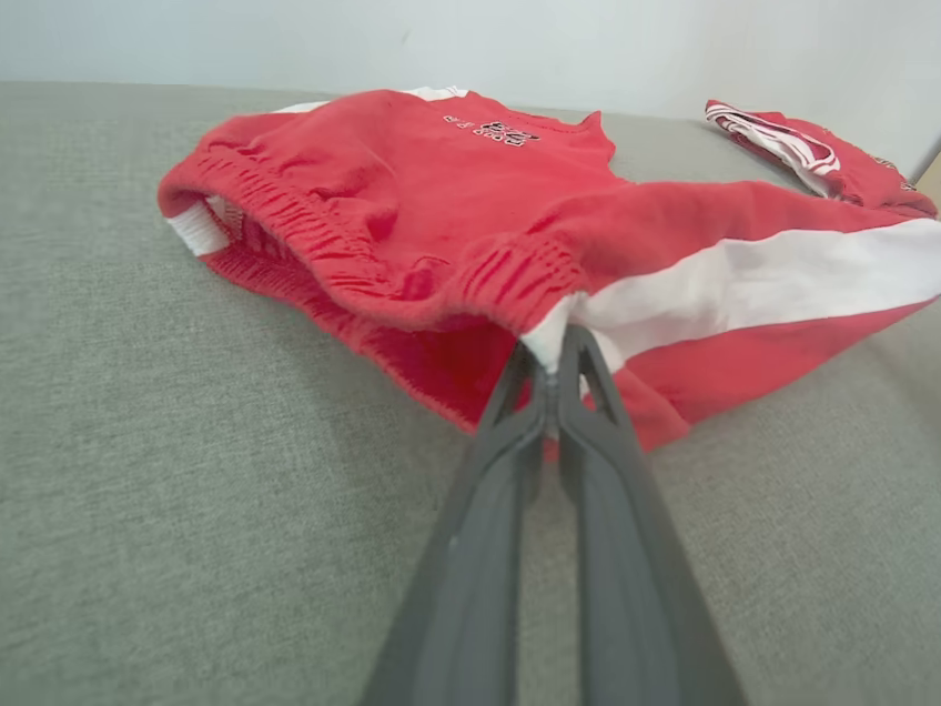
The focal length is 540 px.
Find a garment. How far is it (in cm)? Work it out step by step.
Location: (427, 213)
Edges: (175, 167), (828, 357)
Span in pixels = sqrt((828 - 175)^2 + (357 - 167)^2) = 680 px
True span: about 26.7 cm
Distance = focal length * true span / span in pixels = 540 * 26.7 / 680 = 21.2 cm
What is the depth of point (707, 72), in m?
0.74
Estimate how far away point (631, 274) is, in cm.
16.4
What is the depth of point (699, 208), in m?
0.19
